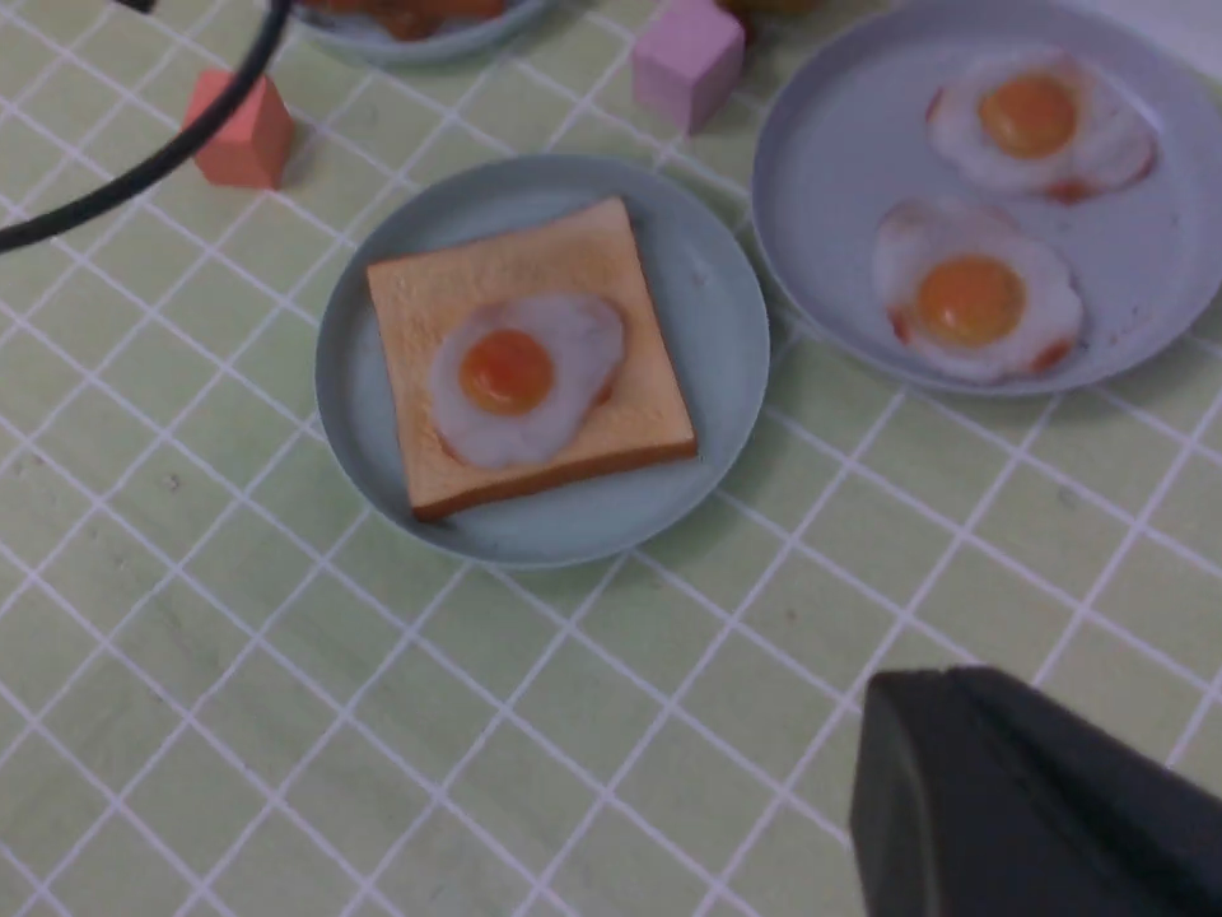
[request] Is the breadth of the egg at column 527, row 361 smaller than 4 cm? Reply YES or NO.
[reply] NO
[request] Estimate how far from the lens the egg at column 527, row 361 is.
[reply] 18 in
